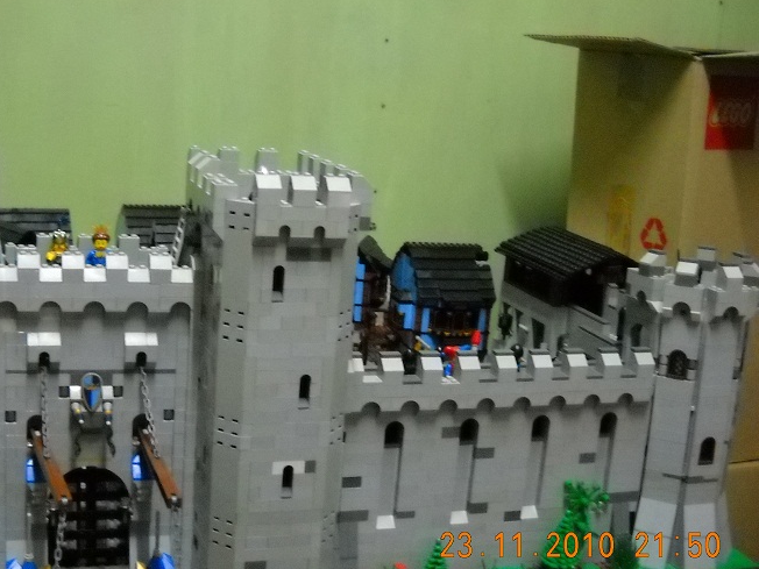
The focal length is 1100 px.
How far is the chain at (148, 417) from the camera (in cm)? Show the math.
Edges: (140, 367), (155, 454)
Real span ~ 6.6 cm
Span in the image = sqrt((155 - 140)**2 + (454 - 367)**2) = 88 px
Distance = focal length * real span / span in the image = 1100 * 6.6 / 88 = 82.5 cm
